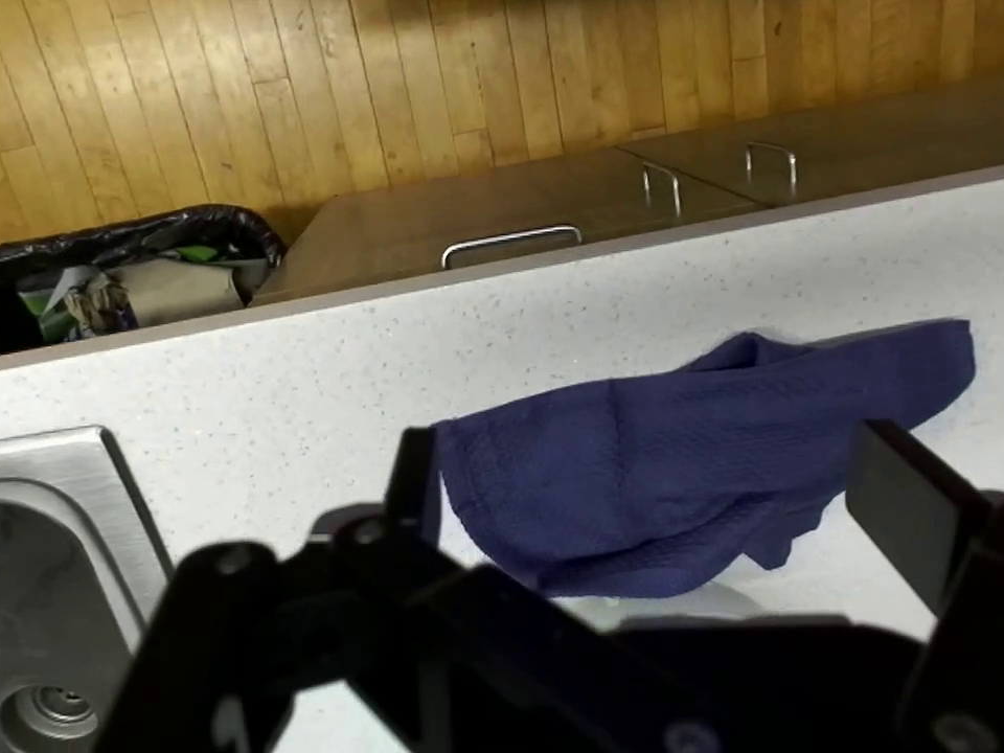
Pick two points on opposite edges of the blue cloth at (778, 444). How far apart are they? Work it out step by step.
Real span ≈ 31.9 cm
Edges: (469, 536), (966, 389)
Span in the image = √((966 - 469)² + (536 - 389)²) = 518 px
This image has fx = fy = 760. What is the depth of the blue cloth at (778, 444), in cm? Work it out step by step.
Distance = focal length · real span / span in the image = 760 · 31.9 / 518 = 46.8 cm
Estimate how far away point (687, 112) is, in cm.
125.9
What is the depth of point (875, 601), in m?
0.55
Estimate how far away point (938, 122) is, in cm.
83.9
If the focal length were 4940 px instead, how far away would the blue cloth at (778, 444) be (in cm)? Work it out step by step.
Distance = focal length · real span / span in the image = 4940 · 31.9 / 518 = 304.2 cm
